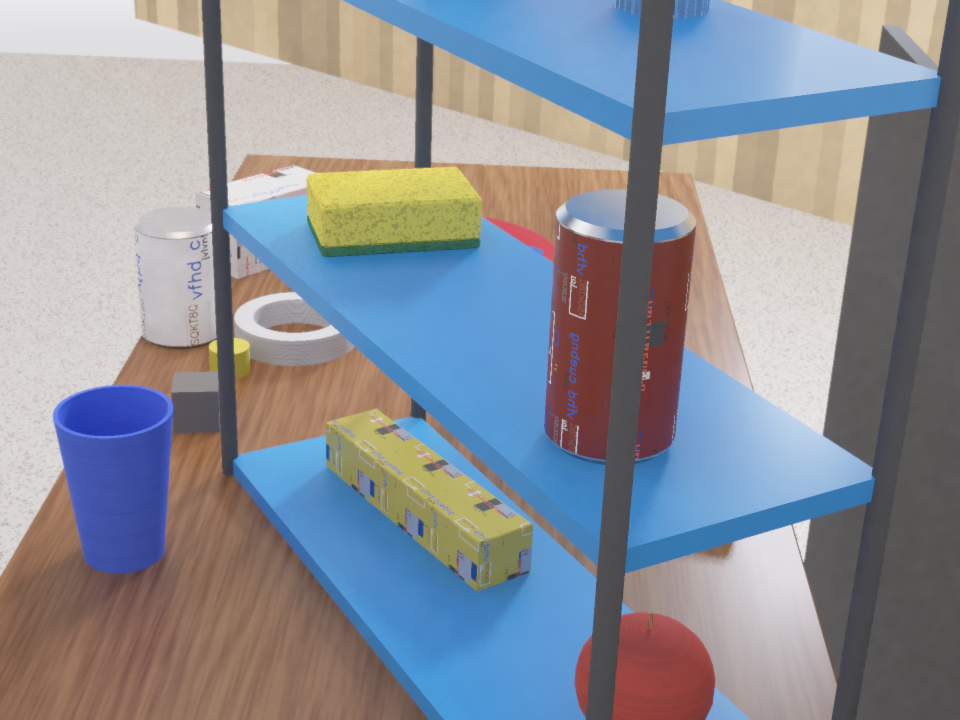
In the real world, how wide is the cup at (117, 472) in centimeters?
6.5
The sponge at (393, 211) — how long is it in centimeters?
11.4
For a 3 cm opening, is the box at (430, 499) narrow enough? (Y/N)
N
What is the longest dimension of the cup at (117, 472) in centimeters?
12.6
